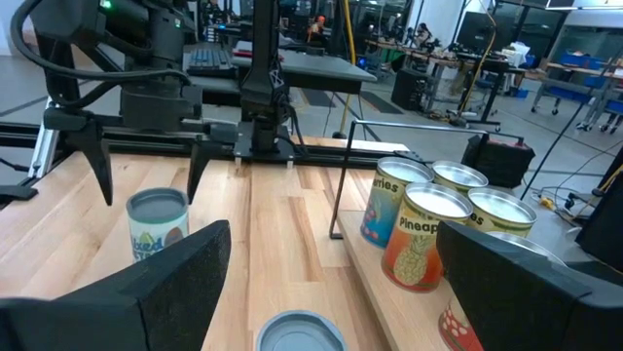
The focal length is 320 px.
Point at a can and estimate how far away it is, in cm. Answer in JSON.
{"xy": [433, 204], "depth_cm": 31.0}
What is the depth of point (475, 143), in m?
2.54
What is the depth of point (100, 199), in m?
0.47
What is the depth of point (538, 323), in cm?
6.7
